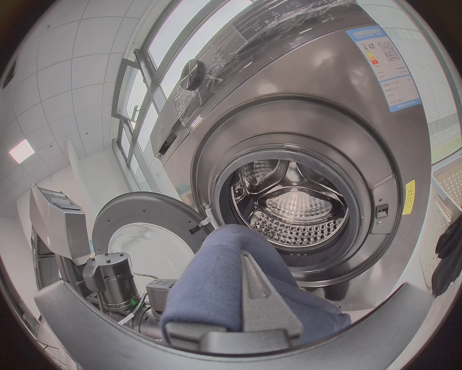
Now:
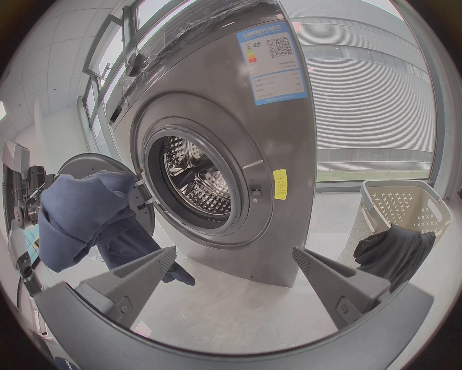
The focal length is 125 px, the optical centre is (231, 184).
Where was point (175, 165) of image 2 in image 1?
[233, 195]
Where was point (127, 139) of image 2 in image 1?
[186, 171]
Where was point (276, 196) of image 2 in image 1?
[404, 212]
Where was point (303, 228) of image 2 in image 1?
[416, 238]
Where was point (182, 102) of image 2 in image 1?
[287, 111]
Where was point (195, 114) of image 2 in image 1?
[310, 126]
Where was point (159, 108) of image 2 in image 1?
[242, 125]
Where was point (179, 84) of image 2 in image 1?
[282, 87]
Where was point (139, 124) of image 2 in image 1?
[206, 151]
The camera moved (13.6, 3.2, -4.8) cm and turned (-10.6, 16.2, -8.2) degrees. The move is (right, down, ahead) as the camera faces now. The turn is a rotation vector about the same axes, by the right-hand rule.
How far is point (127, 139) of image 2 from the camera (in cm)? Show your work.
Same point in image 1: (186, 171)
Lens distortion: too large to triangulate
Estimated depth ≈ 31.1 cm
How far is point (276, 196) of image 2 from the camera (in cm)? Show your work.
Same point in image 1: (404, 212)
Lens distortion: too large to triangulate
Estimated depth ≈ 20.3 cm
